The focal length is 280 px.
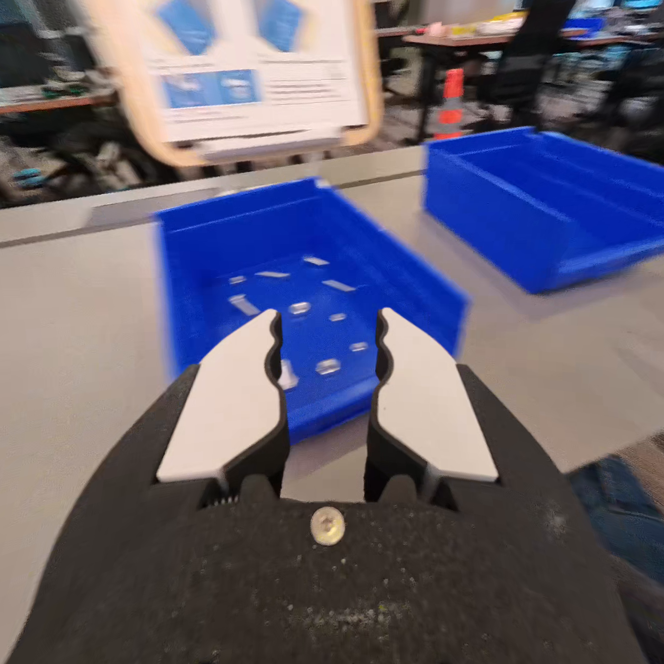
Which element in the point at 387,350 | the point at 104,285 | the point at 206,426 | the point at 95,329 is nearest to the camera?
the point at 206,426

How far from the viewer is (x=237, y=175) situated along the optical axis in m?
0.656

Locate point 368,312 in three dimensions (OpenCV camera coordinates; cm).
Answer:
(4.5, -2.4, 34.3)

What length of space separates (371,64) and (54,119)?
2.333 meters

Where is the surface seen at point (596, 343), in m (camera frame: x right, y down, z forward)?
(0.289, 0.012, 0.304)

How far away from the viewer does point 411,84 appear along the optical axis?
4191 millimetres

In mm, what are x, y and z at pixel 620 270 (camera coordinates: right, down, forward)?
(394, -84, 380)

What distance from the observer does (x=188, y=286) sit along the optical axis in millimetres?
313

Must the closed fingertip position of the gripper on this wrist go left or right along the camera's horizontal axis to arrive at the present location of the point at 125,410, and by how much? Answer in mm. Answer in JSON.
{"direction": "left", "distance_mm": 200}

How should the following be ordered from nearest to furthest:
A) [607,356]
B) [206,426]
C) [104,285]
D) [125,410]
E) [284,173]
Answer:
[206,426] → [125,410] → [607,356] → [104,285] → [284,173]

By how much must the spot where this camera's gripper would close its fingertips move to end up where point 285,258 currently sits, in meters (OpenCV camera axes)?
(-0.070, -0.102, 0.283)

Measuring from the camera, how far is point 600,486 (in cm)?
31.5

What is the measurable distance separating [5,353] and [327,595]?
47.2 cm

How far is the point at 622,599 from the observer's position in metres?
0.241

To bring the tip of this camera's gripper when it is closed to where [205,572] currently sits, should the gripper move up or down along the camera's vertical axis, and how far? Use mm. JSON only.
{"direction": "down", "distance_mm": 47}

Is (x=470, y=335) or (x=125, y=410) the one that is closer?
(x=125, y=410)

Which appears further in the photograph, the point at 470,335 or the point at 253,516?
the point at 470,335

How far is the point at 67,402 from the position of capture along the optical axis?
279 mm

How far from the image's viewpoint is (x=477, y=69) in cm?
230.3

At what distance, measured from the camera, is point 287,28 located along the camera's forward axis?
14.62 inches

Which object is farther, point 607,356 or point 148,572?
point 607,356

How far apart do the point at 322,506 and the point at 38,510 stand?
30.2 cm

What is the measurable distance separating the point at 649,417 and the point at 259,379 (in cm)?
35.1

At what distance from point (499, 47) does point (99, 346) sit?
135.17 inches

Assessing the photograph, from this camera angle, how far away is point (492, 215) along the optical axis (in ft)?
1.201

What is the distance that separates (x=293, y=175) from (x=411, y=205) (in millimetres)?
297

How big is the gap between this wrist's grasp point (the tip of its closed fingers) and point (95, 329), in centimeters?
35.5
